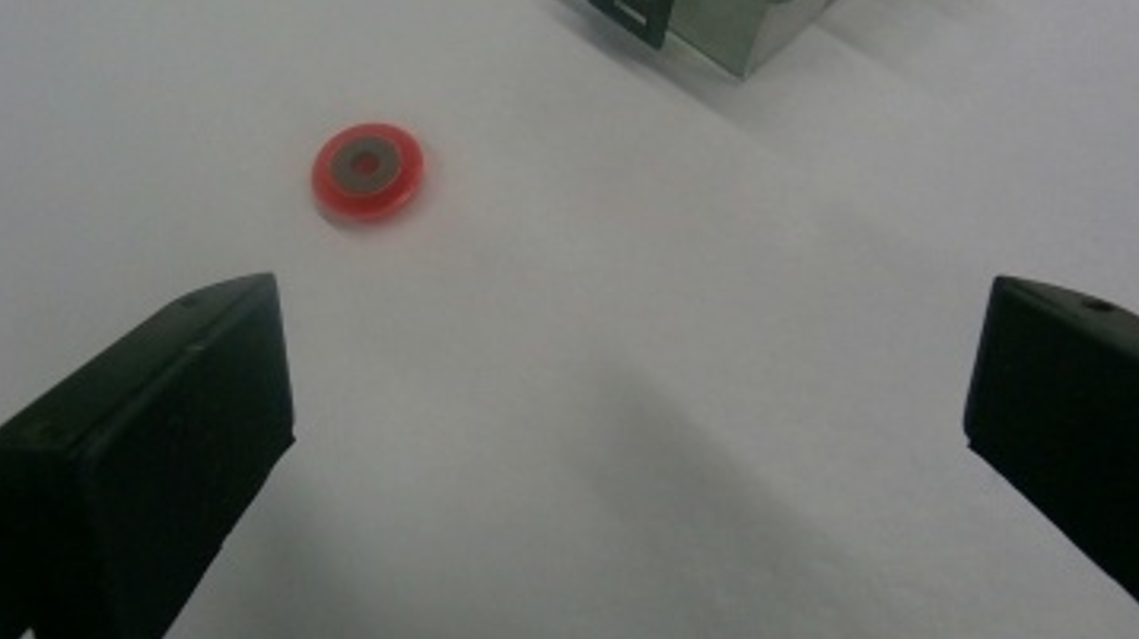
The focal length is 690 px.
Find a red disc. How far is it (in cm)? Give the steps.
Position in the image: (370, 160)
Opposite edges: (313, 171), (421, 171)
Apparent size = 421 - 313 = 108 px
Real size ≈ 2.8 cm
Distance from the camera = focal length × real size / apparent size = 690 × 2.8 / 108 = 17.9 cm
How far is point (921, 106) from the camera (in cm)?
19.2
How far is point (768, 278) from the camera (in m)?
0.171
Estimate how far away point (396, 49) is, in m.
0.206
